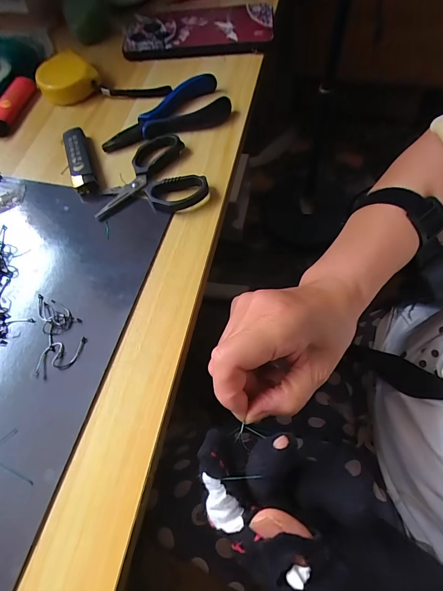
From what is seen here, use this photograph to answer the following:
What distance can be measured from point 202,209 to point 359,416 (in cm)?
32.0

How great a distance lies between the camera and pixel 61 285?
0.816ft

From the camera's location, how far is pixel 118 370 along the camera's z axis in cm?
21.9

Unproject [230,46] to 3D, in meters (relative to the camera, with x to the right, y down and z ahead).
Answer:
(0.009, -0.264, 0.358)

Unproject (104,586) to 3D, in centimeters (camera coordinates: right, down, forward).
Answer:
(-6.0, 14.8, 17.1)

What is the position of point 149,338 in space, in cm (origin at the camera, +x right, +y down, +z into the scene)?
(-4.9, 2.9, 22.8)

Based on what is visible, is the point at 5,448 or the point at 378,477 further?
the point at 378,477

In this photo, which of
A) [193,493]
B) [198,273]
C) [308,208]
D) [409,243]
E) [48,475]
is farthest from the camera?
[308,208]

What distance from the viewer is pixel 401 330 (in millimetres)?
425

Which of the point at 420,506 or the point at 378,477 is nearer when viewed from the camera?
the point at 420,506

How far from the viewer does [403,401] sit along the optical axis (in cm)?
33.5

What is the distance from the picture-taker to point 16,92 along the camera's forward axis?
34.8 cm

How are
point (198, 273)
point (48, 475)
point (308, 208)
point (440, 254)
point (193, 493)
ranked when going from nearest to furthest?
point (48, 475) < point (198, 273) < point (440, 254) < point (193, 493) < point (308, 208)

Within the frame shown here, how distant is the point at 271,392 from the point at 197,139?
0.232 m

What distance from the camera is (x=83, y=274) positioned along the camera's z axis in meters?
0.251

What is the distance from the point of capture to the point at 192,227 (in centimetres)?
26.6

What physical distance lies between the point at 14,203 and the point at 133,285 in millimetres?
143

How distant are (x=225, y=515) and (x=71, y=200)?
260 mm

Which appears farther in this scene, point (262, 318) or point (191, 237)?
point (191, 237)

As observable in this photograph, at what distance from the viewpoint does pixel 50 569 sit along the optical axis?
176 millimetres

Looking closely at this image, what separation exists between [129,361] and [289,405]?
10.6 cm

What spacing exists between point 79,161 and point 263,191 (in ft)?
3.682

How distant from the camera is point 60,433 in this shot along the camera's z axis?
203 millimetres
